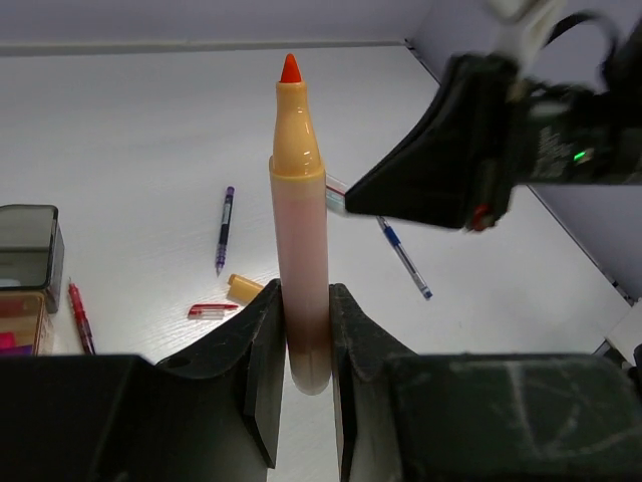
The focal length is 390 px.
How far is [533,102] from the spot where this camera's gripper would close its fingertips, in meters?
0.16

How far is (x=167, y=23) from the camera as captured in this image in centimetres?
58.9

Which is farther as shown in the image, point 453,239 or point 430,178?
point 453,239

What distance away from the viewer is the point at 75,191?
41.6 cm

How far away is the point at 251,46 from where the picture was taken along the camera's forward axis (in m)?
0.67

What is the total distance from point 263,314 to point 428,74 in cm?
87.5

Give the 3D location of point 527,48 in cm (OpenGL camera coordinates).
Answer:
(10.2, 10.0, -19.6)

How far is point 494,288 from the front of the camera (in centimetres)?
58.1

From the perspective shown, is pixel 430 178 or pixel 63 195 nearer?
pixel 430 178

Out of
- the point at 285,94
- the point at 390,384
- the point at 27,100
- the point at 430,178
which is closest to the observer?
the point at 390,384

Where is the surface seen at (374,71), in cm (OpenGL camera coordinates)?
(10.0, 34.5, -77.1)

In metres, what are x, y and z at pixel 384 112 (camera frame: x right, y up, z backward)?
(0.110, 0.243, -0.711)

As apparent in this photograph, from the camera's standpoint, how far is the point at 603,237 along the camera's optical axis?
2.416ft

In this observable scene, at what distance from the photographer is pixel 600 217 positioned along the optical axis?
0.73 meters

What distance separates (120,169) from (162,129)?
85 millimetres

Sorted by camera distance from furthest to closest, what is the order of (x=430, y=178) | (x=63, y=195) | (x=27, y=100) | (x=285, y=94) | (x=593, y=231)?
(x=593, y=231), (x=27, y=100), (x=63, y=195), (x=430, y=178), (x=285, y=94)

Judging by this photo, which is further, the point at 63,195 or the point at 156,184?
the point at 156,184

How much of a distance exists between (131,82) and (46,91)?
0.10 m

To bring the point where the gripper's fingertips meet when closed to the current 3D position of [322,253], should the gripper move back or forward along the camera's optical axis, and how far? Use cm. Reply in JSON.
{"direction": "back", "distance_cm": 3.9}

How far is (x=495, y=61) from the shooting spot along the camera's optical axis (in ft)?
0.66

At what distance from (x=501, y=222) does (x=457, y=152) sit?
499mm

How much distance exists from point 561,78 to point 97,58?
2.522ft

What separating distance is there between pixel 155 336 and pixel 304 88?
0.34m

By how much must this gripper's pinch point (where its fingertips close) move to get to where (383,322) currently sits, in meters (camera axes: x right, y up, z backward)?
(0.079, -0.076, -0.329)

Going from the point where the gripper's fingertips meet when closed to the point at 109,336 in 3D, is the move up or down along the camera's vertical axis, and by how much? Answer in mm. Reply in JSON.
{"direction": "down", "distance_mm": 67}

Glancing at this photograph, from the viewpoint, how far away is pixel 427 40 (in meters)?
0.91

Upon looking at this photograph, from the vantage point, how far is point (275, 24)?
2.275 feet
